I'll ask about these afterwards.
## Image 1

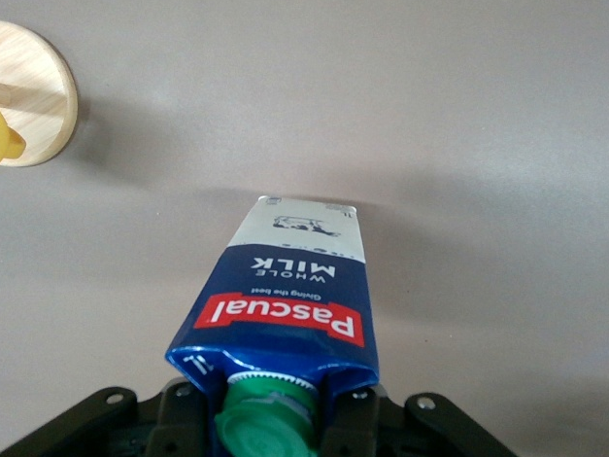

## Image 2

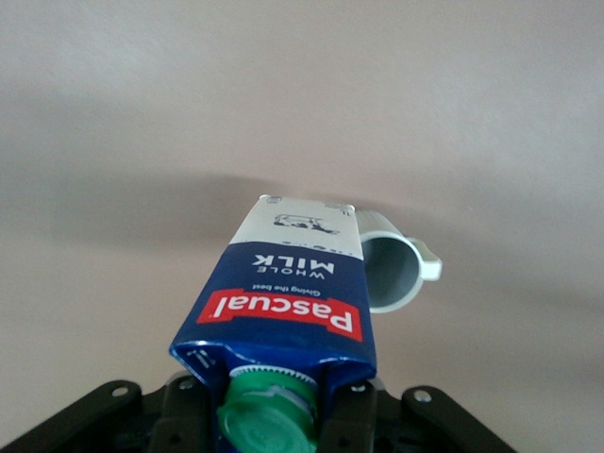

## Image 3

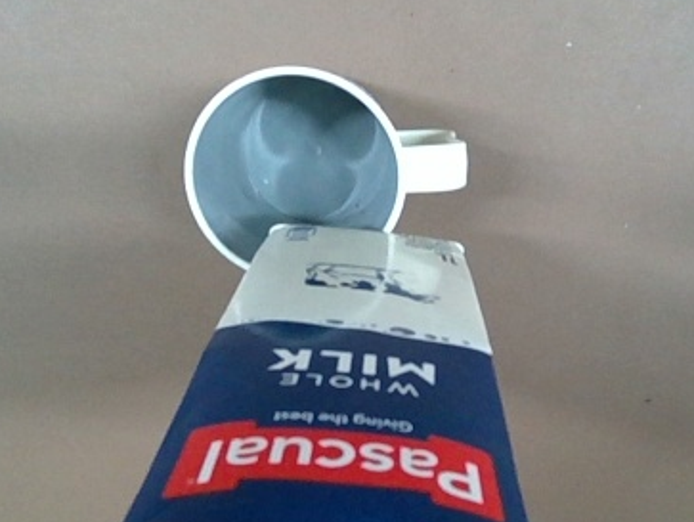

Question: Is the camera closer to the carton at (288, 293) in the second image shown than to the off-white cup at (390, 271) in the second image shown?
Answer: Yes.

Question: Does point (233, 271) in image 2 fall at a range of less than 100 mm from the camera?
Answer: No.

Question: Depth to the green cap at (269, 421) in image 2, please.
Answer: About 104 mm from the camera.

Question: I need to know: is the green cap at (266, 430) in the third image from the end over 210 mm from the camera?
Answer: No.

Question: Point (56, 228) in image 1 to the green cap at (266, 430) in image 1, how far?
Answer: Around 371 mm, point to point.

